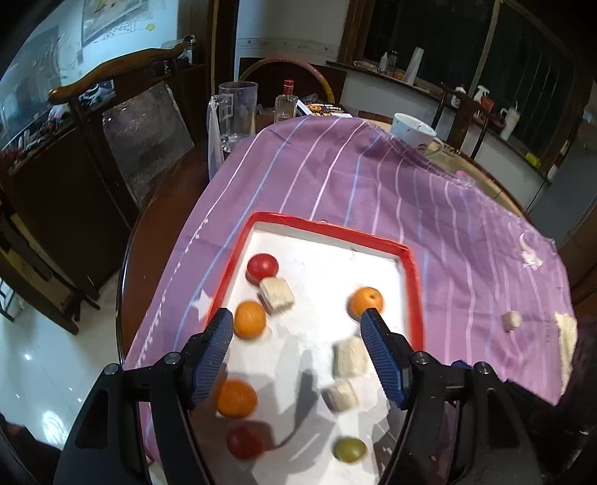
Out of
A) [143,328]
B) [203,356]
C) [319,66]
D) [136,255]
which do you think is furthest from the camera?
[319,66]

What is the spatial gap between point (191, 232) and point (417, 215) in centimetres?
34.5

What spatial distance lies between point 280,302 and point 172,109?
0.632m

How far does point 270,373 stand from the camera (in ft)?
0.614

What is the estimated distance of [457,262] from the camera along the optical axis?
0.979ft

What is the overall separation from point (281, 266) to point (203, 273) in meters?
0.088

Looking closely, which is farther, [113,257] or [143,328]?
[113,257]

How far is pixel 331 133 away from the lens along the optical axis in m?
0.360

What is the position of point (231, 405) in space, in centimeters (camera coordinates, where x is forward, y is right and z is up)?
(14.3, -5.1, -11.9)

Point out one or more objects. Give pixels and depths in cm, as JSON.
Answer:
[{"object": "tray", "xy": [412, 284], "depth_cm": 24.0}]

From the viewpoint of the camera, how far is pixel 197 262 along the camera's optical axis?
9.71 inches

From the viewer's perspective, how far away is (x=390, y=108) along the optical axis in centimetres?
122.1

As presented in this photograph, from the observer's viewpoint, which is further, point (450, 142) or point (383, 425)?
point (450, 142)

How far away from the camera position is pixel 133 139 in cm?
38.5

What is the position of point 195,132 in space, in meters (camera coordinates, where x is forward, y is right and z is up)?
(0.667, -0.355, 0.415)

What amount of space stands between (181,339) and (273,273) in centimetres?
11.9

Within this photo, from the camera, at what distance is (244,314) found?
18.8cm

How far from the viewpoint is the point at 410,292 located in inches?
9.41
